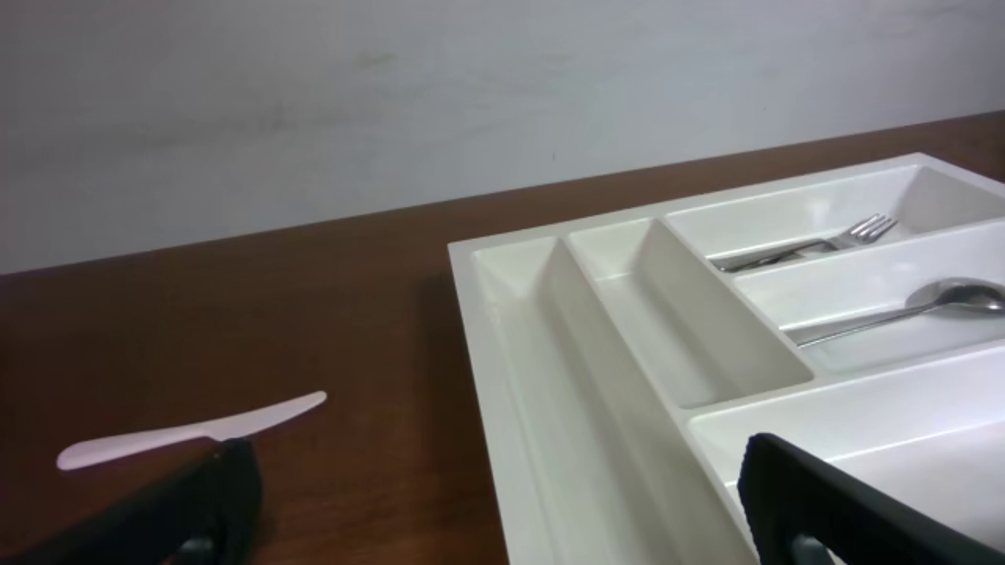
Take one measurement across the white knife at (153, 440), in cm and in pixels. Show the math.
True span ≈ 16.9 cm
Endpoints: (56, 461), (313, 407)
Span in pixels = √((313 - 56)² + (461 - 407)²) = 263 px
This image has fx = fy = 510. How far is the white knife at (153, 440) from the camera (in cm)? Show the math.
Depth = focal length · true span / span in pixels = 510 · 16.9 / 263 = 32.8 cm
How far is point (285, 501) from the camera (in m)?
0.292
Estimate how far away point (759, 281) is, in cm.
34.5
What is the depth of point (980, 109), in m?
0.645
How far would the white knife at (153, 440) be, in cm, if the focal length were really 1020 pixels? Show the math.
Depth = focal length · true span / span in pixels = 1020 · 16.9 / 263 = 65.5 cm
